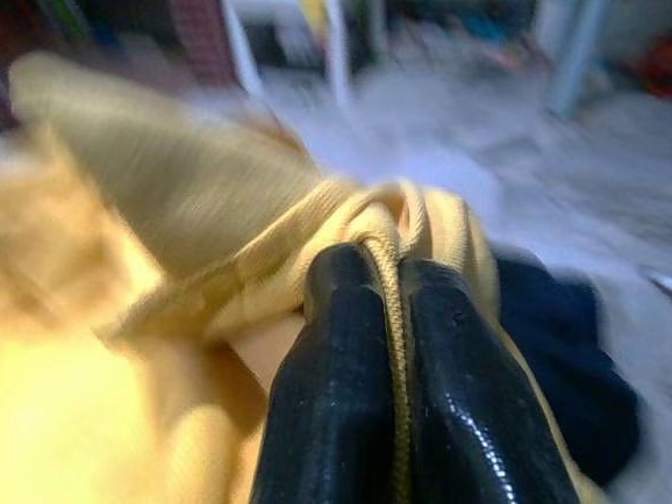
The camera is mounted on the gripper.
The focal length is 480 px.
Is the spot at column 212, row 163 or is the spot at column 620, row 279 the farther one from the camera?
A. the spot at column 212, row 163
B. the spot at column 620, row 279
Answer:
B.
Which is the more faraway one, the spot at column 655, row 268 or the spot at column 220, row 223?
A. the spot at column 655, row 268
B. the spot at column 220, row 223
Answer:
A.
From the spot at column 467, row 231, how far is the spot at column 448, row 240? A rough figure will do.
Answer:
1 centimetre
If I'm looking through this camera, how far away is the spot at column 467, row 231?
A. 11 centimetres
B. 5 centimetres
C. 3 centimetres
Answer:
A.
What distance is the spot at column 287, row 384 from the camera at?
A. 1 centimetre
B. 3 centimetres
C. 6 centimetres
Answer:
C.
